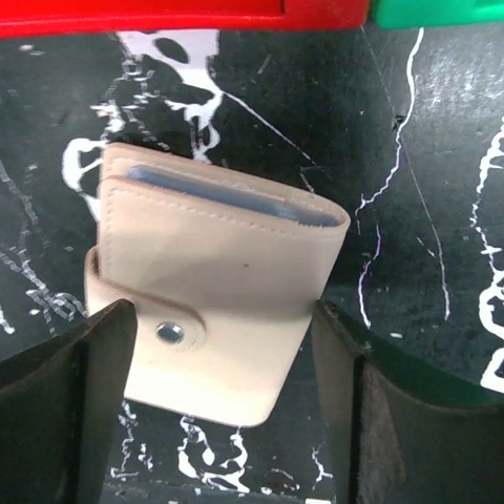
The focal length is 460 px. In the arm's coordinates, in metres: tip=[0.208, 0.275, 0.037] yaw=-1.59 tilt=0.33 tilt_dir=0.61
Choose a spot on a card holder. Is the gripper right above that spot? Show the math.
Card holder: pixel (218, 264)
Spot straight below the gripper: (221, 307)
Error right in the picture ≈ 0.000 m
Error up in the picture ≈ 0.018 m
Picture right, in the arm's axes = (cos(yaw), sin(yaw)) = (cos(-1.59), sin(-1.59)) = (-0.019, -1.000)
Picture up, in the arm's axes = (-sin(yaw), cos(yaw)) = (1.000, -0.019)
Move = error right × picture right + error up × picture up = 0.000 × (-0.019, -1.000) + 0.018 × (1.000, -0.019) = (0.018, 0.000) m
Goal = tip + move = (0.208, 0.275) + (0.018, 0.000) = (0.226, 0.275) m
Distance to move = √(0.018² + 0.000²) = 0.018 m
Lined up (within 0.02 m)? 0.018 < 0.02, so yes
